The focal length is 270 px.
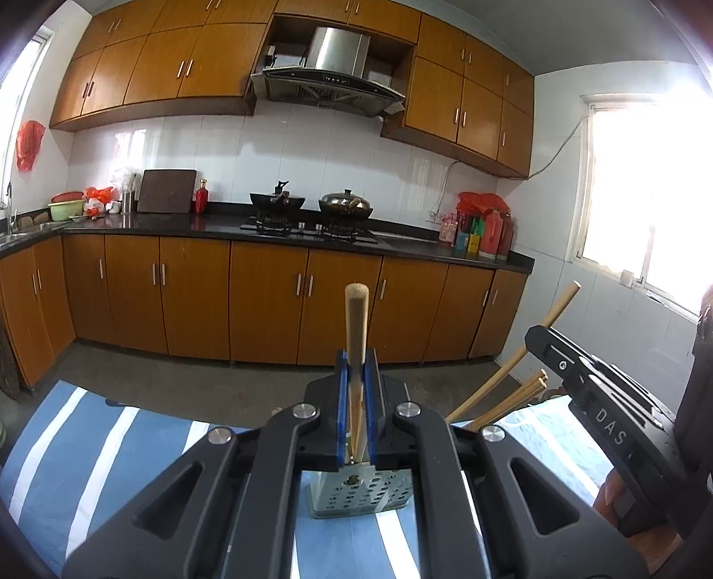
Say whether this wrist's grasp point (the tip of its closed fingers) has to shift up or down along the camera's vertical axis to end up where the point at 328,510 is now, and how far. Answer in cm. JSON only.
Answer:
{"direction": "down", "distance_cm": 22.7}

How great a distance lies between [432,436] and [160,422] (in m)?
0.45

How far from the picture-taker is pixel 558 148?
1.39m

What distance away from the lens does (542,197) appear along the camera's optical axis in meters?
1.61

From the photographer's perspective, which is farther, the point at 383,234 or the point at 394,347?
the point at 383,234

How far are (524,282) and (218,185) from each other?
2.27 m

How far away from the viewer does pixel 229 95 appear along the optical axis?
1083mm

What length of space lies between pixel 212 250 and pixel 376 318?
0.95 metres

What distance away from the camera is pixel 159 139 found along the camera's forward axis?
4.336 feet

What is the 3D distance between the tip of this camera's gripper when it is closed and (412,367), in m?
1.75

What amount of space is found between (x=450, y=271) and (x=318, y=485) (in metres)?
1.49

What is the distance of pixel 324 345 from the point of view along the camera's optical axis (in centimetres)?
151.6

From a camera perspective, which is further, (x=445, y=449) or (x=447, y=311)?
(x=447, y=311)

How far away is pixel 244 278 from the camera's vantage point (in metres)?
1.26

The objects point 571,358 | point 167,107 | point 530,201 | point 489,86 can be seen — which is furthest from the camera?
point 530,201

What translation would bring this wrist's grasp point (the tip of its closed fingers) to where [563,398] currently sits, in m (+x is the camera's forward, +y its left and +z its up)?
(0.433, -0.587, -0.269)

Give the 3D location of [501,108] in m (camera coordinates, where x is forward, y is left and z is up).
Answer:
(1.466, -1.066, 1.338)

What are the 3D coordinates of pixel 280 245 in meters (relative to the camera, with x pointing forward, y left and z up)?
(1.260, 0.357, 0.216)

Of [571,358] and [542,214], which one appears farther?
[542,214]

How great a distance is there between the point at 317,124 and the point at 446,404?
6.422ft

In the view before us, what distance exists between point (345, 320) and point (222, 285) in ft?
2.22

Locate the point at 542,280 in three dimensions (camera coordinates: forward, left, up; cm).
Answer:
(161.8, -133.0, 7.2)

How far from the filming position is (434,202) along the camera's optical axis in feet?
6.55

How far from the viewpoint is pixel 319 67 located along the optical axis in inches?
46.66

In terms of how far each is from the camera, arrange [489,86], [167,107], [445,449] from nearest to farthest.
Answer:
1. [445,449]
2. [167,107]
3. [489,86]

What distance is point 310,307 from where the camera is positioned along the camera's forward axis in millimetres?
1413

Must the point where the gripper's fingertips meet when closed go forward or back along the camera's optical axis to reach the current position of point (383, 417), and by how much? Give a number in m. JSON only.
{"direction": "back", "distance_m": 0.052}
